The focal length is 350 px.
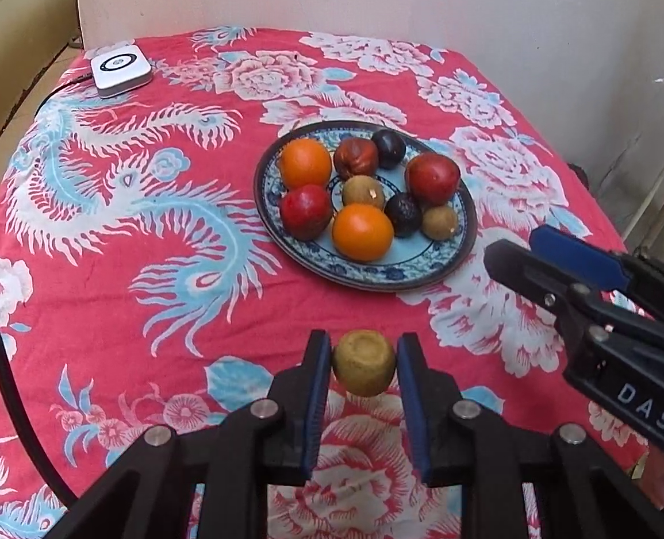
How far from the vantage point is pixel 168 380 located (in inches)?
6.00

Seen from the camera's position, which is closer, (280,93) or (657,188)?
(280,93)

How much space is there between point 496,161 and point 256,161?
22.0 cm

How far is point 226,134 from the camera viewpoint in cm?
25.2

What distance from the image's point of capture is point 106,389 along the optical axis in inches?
5.59

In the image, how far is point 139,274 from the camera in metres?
0.179

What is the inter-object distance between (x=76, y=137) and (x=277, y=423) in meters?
0.288

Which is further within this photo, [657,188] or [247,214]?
[657,188]

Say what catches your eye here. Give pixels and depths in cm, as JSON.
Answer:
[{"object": "red flowered tablecloth", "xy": [88, 261], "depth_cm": 17.6}, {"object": "small yellow-brown round fruit", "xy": [364, 370], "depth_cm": 11.6}, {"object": "blue patterned plate", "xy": [433, 270], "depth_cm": 20.3}]

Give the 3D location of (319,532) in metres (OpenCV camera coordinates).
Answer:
(-0.008, 0.118, 0.125)

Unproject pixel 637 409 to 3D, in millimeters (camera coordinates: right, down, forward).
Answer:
(84, 42, 65)

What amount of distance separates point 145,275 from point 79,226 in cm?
6.7

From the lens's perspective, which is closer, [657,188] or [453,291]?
[453,291]

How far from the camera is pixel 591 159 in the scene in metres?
0.777

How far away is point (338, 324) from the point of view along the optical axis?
0.184m

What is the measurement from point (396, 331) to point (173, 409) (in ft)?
0.397

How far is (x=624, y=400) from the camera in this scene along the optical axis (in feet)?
0.226

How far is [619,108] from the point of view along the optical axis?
2.017 ft
